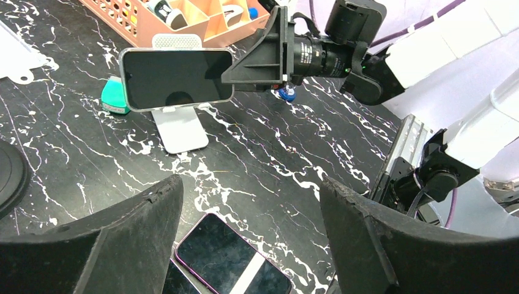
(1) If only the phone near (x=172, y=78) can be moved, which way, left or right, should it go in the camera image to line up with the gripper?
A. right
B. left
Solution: A.
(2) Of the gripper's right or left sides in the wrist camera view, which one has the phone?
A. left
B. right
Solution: A.
